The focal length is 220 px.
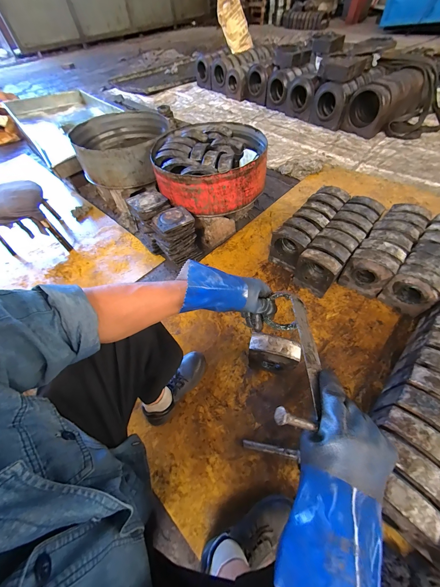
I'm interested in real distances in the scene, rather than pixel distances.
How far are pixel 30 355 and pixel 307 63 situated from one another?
2.936 m

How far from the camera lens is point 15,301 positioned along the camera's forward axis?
28.4 cm

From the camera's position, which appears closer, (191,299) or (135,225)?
(191,299)

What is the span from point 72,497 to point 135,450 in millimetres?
271

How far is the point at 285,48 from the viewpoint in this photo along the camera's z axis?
1.911 metres

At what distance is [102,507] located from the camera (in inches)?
8.64

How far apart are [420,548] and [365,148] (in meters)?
2.203

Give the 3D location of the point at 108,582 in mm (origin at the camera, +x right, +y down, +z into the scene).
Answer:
(-126, 327, 254)

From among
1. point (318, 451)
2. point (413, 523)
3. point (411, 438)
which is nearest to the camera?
point (318, 451)

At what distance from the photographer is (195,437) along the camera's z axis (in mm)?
742

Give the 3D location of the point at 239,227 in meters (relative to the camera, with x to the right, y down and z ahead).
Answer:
(0.120, -0.403, 1.363)

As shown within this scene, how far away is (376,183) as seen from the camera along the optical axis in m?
1.457

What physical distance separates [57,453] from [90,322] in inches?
6.31

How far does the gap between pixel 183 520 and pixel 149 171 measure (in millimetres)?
1450

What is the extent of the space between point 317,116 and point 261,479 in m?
2.549

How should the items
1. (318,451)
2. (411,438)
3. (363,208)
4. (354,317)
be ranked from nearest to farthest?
(318,451) → (411,438) → (354,317) → (363,208)

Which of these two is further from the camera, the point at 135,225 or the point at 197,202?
the point at 135,225

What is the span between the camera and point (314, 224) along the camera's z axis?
1030 mm

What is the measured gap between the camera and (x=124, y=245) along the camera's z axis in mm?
1288

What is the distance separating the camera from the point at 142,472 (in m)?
0.432

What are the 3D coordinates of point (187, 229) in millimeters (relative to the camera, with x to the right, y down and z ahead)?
(-149, -290, 1019)

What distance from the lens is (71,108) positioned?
189.7 centimetres

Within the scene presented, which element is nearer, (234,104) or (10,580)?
(10,580)
